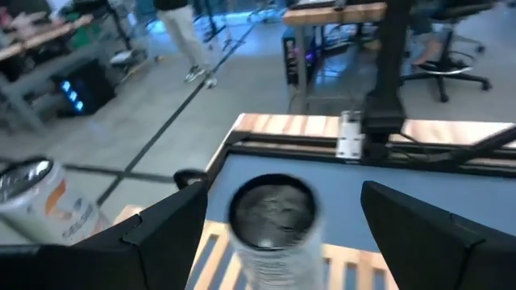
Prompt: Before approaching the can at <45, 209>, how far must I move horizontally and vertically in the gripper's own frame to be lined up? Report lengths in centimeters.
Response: To line the gripper up with the can at <45, 209> in its own frame, it should move 19.7 cm to the left and 7.2 cm down.

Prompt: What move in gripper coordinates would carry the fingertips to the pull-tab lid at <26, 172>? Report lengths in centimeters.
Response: Move 21.9 cm to the left, 4.4 cm down and 11.1 cm forward.

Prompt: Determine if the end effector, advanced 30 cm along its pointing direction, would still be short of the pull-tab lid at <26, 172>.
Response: No.

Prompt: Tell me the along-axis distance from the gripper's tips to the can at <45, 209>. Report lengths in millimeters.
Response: Around 95 mm to go.

